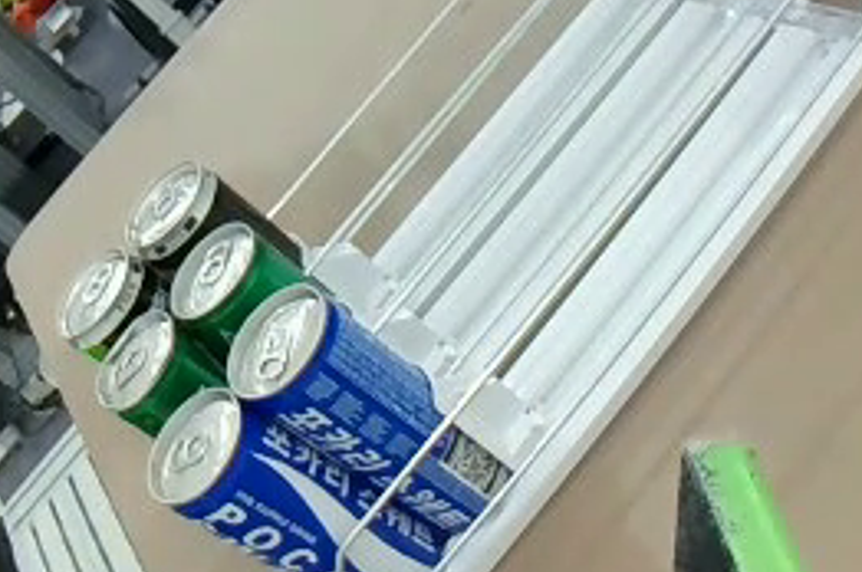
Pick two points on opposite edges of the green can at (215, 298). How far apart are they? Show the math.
True span ≈ 5.4 cm
Endpoints: (185, 329), (271, 243)
Apparent span = √((271 - 185)² + (329 - 243)²) = 122 px
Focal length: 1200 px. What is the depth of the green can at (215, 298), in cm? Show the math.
Distance = focal length · true span / apparent span = 1200 · 5.4 / 122 = 53.1 cm
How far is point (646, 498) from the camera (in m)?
0.48
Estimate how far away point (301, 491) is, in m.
0.46
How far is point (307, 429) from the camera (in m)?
0.45
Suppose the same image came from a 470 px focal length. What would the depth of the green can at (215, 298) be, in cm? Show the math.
Distance = focal length · true span / apparent span = 470 · 5.4 / 122 = 20.8 cm
